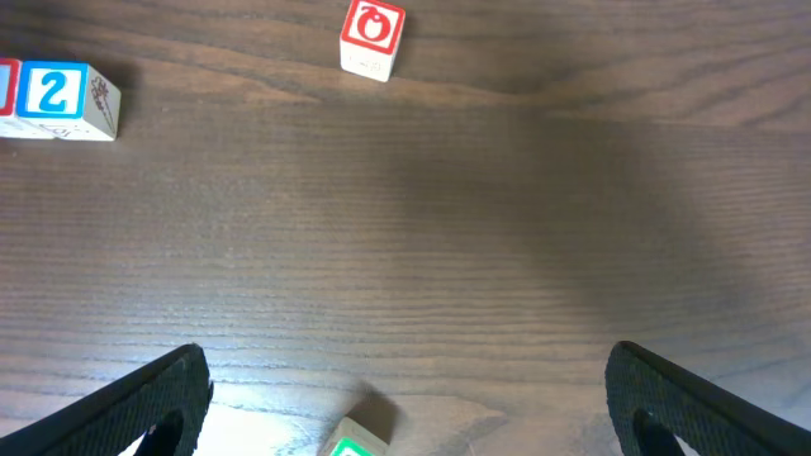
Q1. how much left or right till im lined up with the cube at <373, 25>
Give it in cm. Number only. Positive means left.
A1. 1.7

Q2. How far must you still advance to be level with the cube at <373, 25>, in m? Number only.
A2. 0.174

